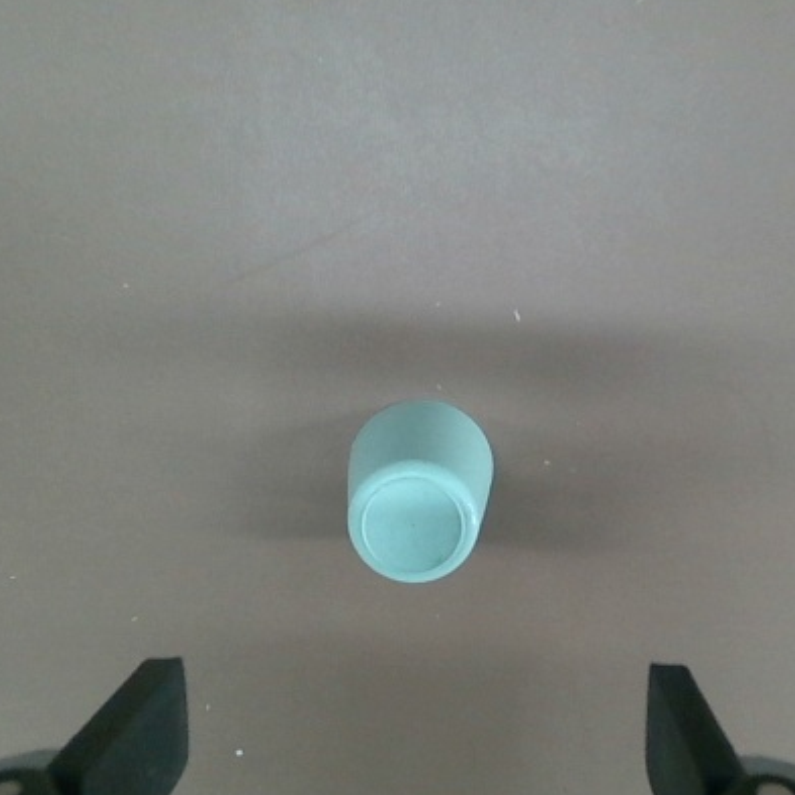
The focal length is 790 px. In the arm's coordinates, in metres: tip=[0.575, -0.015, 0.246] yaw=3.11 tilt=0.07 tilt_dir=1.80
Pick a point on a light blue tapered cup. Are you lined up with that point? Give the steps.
Light blue tapered cup: pixel (419, 456)
Going straight down, the gripper lands at: (439, 457)
Gap right in the image ≈ -0.009 m
Gap up in the image ≈ 0.001 m
Image right, in the arm's axes = (cos(yaw), sin(yaw)) = (cos(3.11), sin(3.11)) = (-1.000, 0.032)
Image up, in the arm's axes = (-sin(yaw), cos(yaw)) = (-0.032, -1.000)
Move = gap right · image right + gap up · image up = -0.009 · (-1.000, 0.032) + 0.001 · (-0.032, -1.000) = (0.009, -0.001) m
Target = tip + move = (0.575, -0.015) + (0.009, -0.001) = (0.584, -0.016) m
Length of the move = √(0.009² + (-0.001)²) = 0.009 m
Lined up (within 0.02 m)? 0.009 < 0.02, so yes
